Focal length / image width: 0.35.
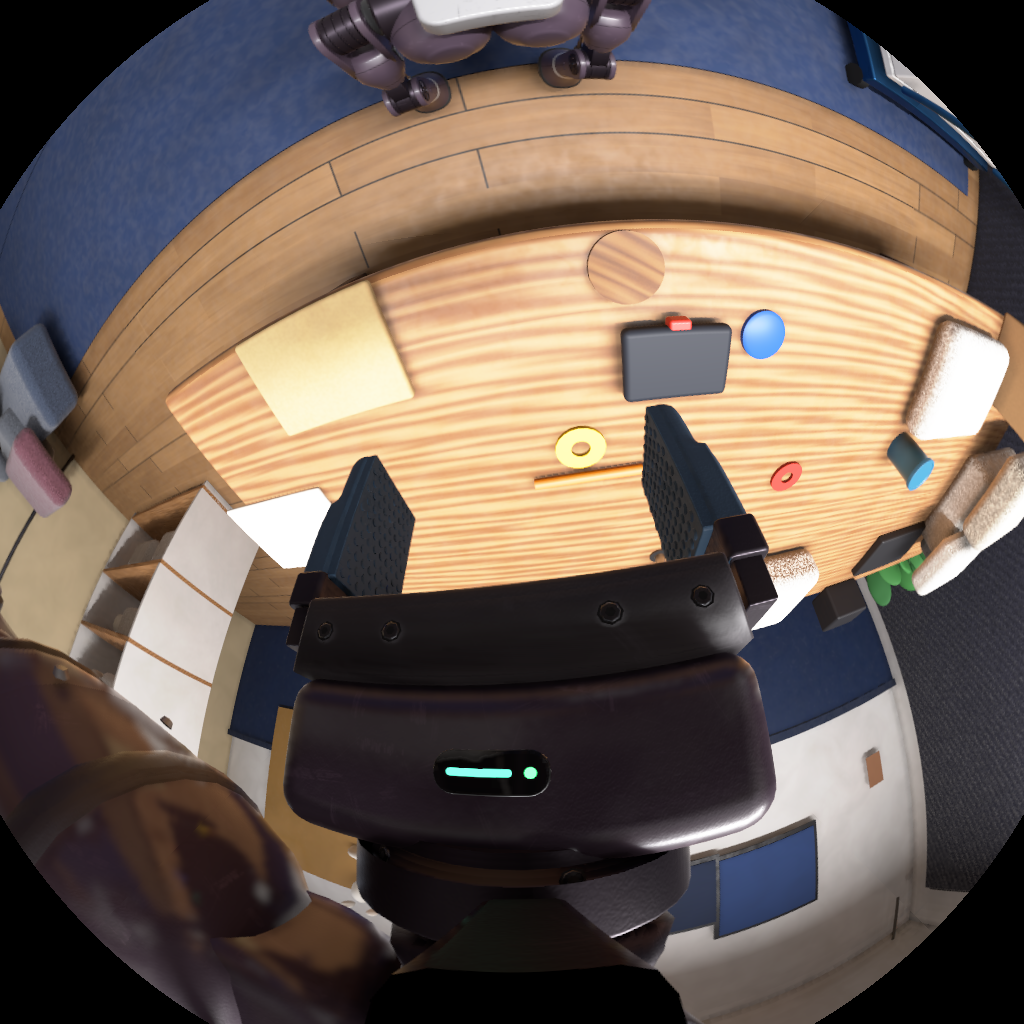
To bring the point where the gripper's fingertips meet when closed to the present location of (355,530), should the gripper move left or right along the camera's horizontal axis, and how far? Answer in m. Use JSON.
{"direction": "left", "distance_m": 0.050}

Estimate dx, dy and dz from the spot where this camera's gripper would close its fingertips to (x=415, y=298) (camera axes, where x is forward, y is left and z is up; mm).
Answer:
(180, 99, 201)

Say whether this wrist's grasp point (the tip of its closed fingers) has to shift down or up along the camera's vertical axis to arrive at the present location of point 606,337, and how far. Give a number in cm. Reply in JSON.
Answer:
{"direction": "up", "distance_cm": 17.2}

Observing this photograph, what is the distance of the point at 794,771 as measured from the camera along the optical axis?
1.412 meters

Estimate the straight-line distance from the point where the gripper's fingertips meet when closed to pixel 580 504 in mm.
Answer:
434

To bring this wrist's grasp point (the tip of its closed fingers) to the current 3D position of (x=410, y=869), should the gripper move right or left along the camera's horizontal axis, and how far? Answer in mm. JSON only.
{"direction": "left", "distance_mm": 17}

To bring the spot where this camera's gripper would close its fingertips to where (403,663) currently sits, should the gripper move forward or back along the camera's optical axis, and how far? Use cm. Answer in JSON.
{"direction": "back", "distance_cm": 6.8}

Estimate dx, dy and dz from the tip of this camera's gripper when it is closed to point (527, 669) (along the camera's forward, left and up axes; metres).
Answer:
(-0.073, -0.001, -0.043)

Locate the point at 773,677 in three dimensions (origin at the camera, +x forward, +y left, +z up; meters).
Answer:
(1.858, -1.836, -1.162)

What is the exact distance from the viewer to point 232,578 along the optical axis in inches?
62.65

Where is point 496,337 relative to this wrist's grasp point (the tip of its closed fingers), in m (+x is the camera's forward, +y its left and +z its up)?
(0.219, 0.018, 0.169)

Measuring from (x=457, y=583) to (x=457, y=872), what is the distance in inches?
28.15

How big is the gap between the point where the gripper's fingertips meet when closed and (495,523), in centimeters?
45.6

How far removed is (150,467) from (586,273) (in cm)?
251.9

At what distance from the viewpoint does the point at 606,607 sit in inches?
2.42

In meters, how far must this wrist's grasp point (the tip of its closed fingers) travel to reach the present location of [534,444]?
0.340

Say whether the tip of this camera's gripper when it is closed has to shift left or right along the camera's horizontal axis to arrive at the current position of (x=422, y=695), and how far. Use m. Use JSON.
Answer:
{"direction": "left", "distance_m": 0.017}

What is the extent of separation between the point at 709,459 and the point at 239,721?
410.5cm

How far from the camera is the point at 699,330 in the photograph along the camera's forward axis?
0.304 metres

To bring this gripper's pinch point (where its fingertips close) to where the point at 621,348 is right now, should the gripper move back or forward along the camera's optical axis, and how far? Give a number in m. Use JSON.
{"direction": "forward", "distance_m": 0.207}
